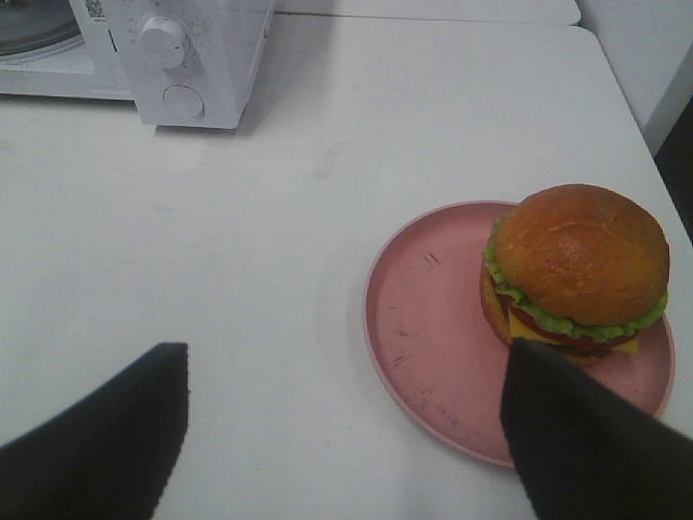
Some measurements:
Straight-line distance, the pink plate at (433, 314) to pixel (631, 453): 32 centimetres.
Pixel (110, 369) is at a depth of 38 centimetres.
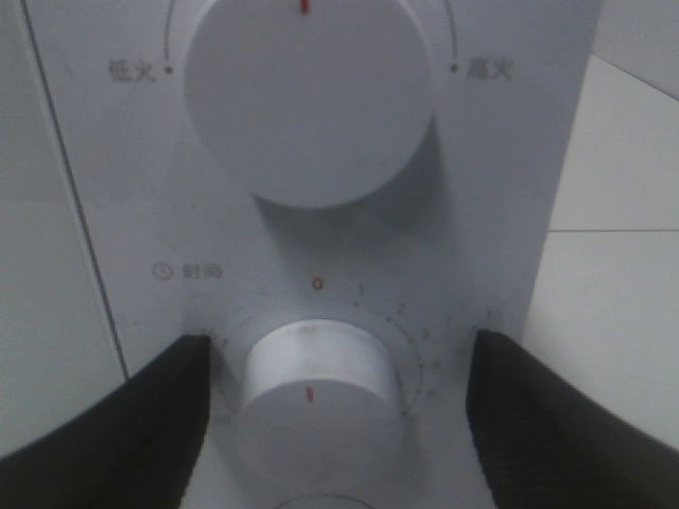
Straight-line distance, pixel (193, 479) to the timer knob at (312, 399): 6 centimetres.
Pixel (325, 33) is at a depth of 7 centimetres.
